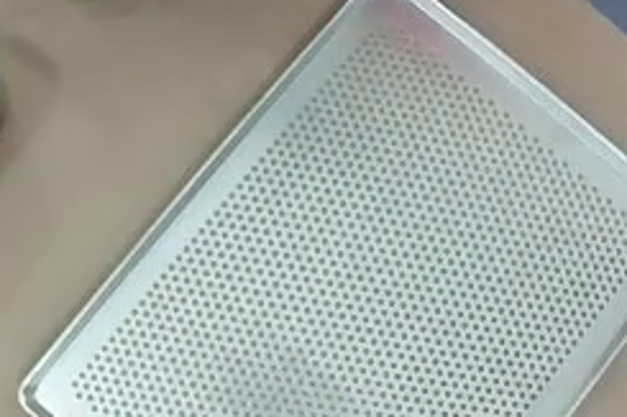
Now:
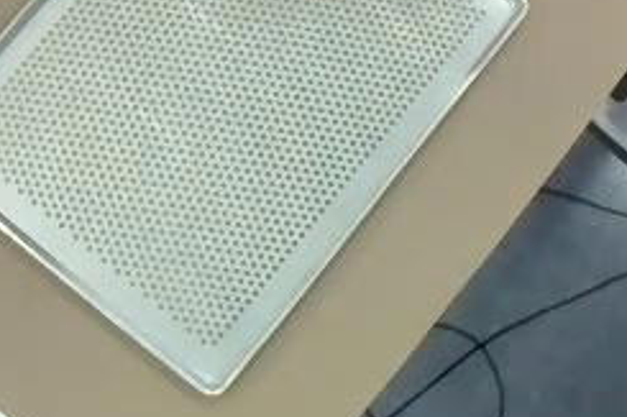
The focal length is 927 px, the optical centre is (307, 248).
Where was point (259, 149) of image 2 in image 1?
[409, 404]
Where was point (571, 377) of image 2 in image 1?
out of view
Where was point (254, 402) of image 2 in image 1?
out of view
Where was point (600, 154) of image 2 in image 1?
out of view
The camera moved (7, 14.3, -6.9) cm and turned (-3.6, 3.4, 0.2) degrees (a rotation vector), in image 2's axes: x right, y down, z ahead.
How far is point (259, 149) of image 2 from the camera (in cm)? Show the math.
Same point in image 1: (409, 404)
Lens distortion: small
Corrected for the turn = (409, 404) rotated by (3.6, -3.4, -0.2) degrees = (353, 344)
Shift in y = 344 − 149 = 195 px
Pixels from centre = 344 − 248 = 96 px
Depth = (focal length × move down − pixels from centre × move ahead) ÷ shift = (927 × 14.3 − 96 × (-6.9)) ÷ 195 = (13256.1 − (-662.4)) ÷ 195 = 13918.5 ÷ 195 = 71.4 cm
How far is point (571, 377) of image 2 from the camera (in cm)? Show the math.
Same point in image 1: out of view, so can't triangulate
Estimated depth ≈ 164.9 cm
